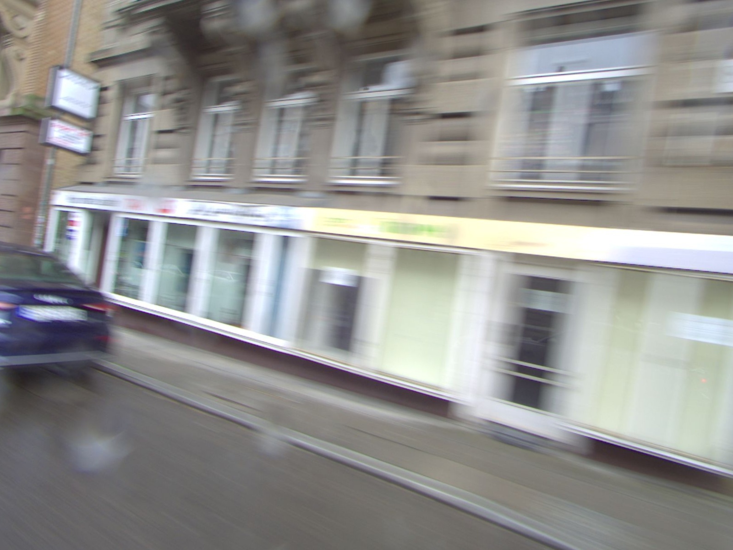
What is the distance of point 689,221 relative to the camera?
436 centimetres

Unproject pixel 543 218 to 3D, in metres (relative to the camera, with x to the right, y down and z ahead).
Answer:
(1.98, -0.60, 5.06)

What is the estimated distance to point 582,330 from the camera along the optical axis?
492cm

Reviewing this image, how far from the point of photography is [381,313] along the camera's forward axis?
568cm

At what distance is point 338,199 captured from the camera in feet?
21.7

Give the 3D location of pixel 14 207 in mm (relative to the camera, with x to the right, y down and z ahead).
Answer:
(-9104, -1668, 11800)

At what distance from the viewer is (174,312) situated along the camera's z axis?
7574mm

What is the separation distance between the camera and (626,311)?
4.47m

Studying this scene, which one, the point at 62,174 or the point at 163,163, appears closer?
the point at 163,163

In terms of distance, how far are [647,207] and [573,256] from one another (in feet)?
2.90

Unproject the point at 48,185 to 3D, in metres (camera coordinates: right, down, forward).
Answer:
(-8.56, -2.29, 12.27)

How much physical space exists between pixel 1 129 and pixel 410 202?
12866 mm

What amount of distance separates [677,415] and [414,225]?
10.5 ft

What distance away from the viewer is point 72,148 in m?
9.65

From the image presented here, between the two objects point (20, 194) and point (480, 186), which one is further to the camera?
point (20, 194)

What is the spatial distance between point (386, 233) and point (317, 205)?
51.8 inches

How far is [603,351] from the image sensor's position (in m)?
4.57

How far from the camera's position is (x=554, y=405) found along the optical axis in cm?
1190

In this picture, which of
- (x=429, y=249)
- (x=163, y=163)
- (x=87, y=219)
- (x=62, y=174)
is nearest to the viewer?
(x=429, y=249)

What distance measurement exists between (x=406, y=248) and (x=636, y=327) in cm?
253

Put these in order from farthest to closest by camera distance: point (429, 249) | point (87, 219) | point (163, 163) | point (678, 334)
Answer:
point (87, 219)
point (163, 163)
point (429, 249)
point (678, 334)

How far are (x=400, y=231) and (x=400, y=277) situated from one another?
2.10 feet

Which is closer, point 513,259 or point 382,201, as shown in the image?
point 513,259
